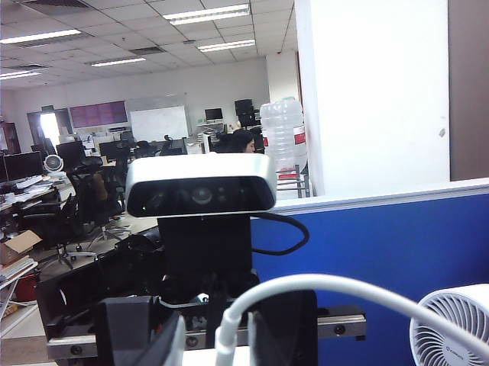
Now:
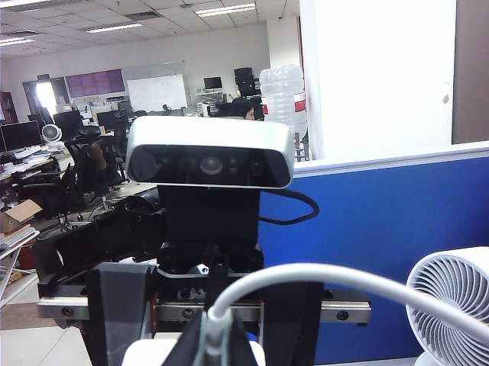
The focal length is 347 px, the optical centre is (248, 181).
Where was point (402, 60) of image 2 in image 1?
[397, 95]
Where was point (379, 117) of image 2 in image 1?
[377, 150]
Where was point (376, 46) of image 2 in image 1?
[372, 82]
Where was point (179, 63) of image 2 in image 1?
[180, 95]
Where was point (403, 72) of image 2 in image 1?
[399, 107]
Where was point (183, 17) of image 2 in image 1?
[186, 52]
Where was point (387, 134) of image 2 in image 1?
[386, 166]
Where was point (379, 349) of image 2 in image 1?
out of view
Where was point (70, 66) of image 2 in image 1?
[75, 98]
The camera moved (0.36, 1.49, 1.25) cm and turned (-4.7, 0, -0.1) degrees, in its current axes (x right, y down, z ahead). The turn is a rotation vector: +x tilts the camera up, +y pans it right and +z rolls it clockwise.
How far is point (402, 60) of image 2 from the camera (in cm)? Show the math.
Match in image 1: (397, 95)
Lens distortion: small
With the camera's turn undone = (397, 95) rotated by (4.7, 0, 0.1) degrees = (401, 64)
Shift in y = 64 − 60 = 4 px, too small to triangulate
Estimated depth ≈ 151.3 cm
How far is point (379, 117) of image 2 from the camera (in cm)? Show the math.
Match in image 1: (377, 150)
Lens distortion: small
With the camera's turn undone = (377, 150) rotated by (4.7, 0, 0.1) degrees = (378, 121)
Shift in y = 121 − 117 = 4 px, too small to triangulate
Estimated depth ≈ 158.3 cm
